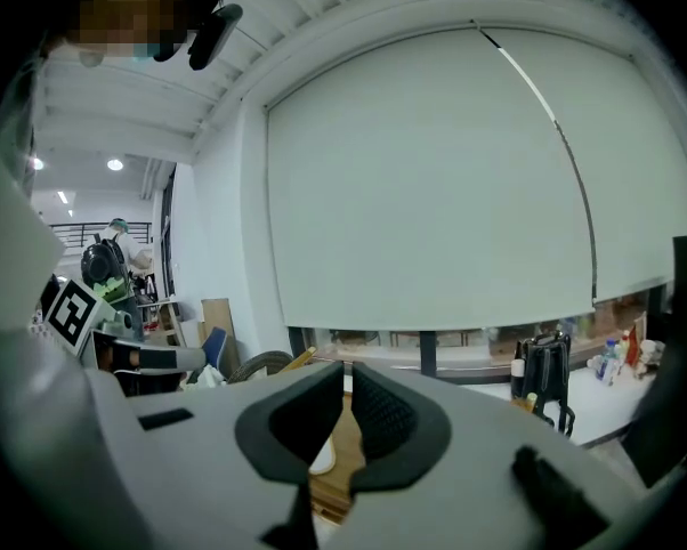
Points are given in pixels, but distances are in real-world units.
**I want to know how far the spot at (x=265, y=193) is from the spot at (x=491, y=297). No need to be exact. Answer in a sentence.**
The distance of the spot at (x=265, y=193) from the spot at (x=491, y=297) is about 1507 mm.

**How far apart are the spot at (x=219, y=151) and the spot at (x=269, y=167) in real space, point to point? No need to be exact. Answer in a sentence.**
distance from the spot at (x=219, y=151) to the spot at (x=269, y=167) is roughly 665 mm

**Which one is farther, camera-wise: the spot at (x=442, y=132) or the spot at (x=265, y=193)? Answer in a sentence.**
Out of the spot at (x=442, y=132) and the spot at (x=265, y=193), the one further from the camera is the spot at (x=265, y=193).

**In this image, which is closer: the spot at (x=219, y=151) or the spot at (x=484, y=203)? Answer in a sentence.**
Of the spot at (x=484, y=203) and the spot at (x=219, y=151), the one nearer the lens is the spot at (x=484, y=203).

**Is it more than 2500 mm from the camera to the spot at (x=269, y=167)? Write 1 for yes and 0 for no.**
0

**Estimate depth: the spot at (x=491, y=297). No need to be exact. Answer in a sentence.**
The spot at (x=491, y=297) lies at roughly 584 mm from the camera.

**Depth of the spot at (x=379, y=237) from the viewer? No need to be exact. Answer in a sentence.**
The spot at (x=379, y=237) sits 805 mm from the camera.

